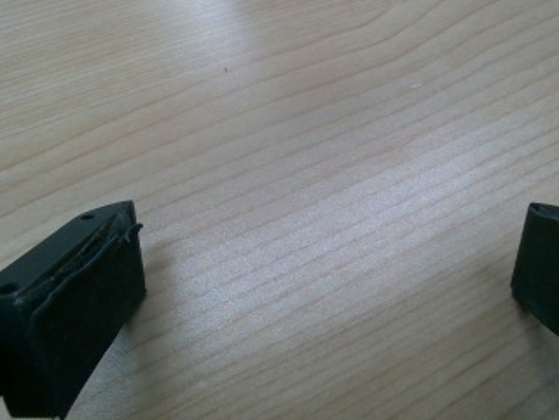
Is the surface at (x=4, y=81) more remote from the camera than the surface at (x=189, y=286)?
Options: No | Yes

Yes

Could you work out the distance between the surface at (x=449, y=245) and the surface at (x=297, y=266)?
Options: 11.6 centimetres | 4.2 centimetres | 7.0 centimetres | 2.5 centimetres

4.2 centimetres

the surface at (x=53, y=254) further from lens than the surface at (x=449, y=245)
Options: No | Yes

No

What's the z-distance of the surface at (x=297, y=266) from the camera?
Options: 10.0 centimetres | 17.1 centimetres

10.0 centimetres

